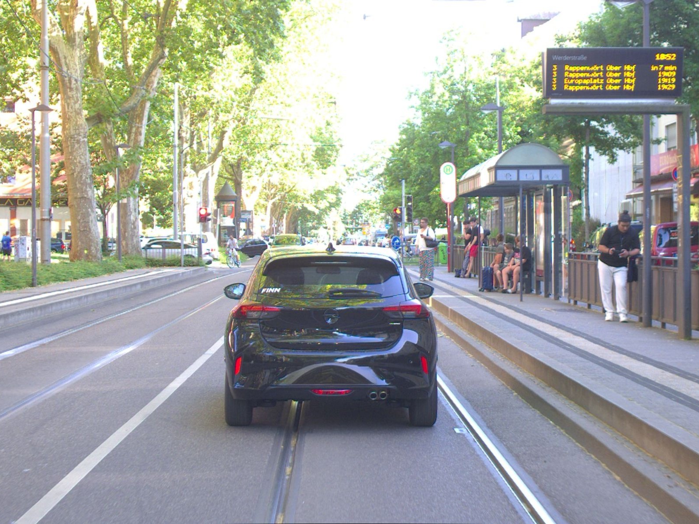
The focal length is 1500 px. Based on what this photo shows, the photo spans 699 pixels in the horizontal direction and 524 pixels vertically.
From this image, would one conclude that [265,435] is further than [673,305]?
No

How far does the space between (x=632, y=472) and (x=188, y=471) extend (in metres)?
2.83

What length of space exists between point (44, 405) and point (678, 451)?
22.4ft

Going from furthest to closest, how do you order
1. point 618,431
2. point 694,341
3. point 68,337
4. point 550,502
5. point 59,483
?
point 68,337 → point 694,341 → point 618,431 → point 59,483 → point 550,502

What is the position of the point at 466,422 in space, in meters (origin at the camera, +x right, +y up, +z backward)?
(0.97, -1.32, -12.43)

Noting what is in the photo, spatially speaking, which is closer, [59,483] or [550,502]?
[550,502]

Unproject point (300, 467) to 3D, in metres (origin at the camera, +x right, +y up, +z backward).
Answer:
(-0.34, -1.41, -10.37)

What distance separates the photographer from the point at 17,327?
2296cm

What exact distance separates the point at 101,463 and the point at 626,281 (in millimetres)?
13108

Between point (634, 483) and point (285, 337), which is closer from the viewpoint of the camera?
point (634, 483)

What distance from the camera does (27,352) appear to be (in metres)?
20.0

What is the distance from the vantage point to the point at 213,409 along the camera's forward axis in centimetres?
1331

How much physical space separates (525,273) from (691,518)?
24442 millimetres

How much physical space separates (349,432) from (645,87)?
768 cm

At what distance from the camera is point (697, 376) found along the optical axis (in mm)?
13007

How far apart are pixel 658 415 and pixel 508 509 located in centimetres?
208

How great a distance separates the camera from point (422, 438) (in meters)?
11.4

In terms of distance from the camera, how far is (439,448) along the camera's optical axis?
35.9 feet

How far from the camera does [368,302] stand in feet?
36.7

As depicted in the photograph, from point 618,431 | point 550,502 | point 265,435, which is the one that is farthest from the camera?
point 265,435

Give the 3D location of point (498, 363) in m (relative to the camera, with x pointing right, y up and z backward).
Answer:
(1.69, -1.14, -16.93)

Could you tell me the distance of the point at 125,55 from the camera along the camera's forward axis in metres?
69.1

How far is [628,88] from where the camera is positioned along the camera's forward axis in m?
17.7
